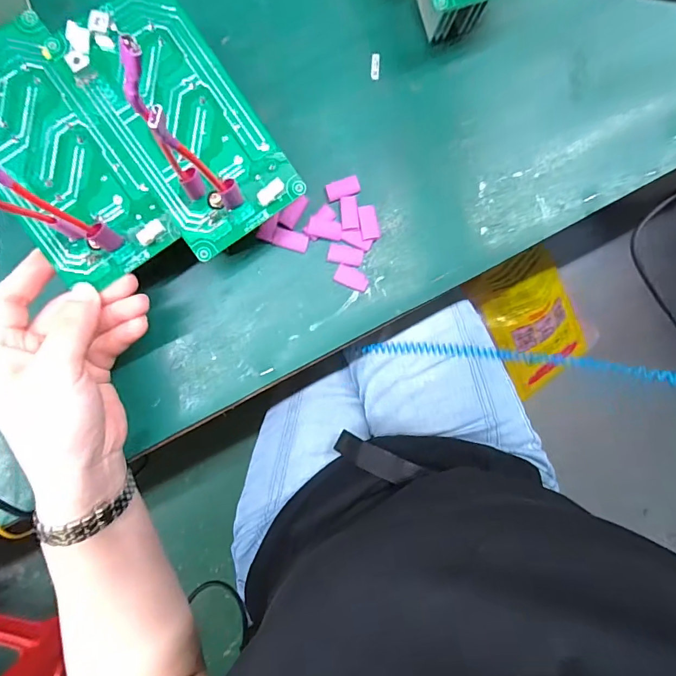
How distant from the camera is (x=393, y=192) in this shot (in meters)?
0.324

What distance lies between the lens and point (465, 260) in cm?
32.6

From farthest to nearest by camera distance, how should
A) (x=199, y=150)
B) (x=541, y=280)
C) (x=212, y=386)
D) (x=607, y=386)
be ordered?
(x=607, y=386), (x=541, y=280), (x=212, y=386), (x=199, y=150)

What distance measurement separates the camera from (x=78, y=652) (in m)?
0.267

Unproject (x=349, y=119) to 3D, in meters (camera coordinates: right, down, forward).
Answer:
(0.008, -0.160, 0.322)

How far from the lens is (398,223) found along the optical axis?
1.056 feet

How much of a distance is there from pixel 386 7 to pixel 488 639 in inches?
15.67

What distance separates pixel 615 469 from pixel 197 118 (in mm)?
1300

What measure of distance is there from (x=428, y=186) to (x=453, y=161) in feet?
0.085

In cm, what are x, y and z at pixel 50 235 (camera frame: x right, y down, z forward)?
(-16.9, -5.9, 24.8)

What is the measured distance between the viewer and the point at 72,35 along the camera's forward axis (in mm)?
245

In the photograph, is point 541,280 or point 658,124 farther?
point 541,280

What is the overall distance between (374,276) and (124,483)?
0.727 ft

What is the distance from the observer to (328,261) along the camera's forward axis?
313 mm

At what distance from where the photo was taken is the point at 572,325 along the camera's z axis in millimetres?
899

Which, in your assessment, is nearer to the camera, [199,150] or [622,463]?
[199,150]

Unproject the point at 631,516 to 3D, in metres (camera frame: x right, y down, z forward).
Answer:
(0.792, 0.487, 1.142)

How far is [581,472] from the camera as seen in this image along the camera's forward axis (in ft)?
3.805

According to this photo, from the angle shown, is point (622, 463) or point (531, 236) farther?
point (622, 463)

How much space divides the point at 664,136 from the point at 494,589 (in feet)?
1.149

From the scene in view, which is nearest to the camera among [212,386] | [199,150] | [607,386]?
[199,150]

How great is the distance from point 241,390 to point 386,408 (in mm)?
221

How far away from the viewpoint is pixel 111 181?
0.255m
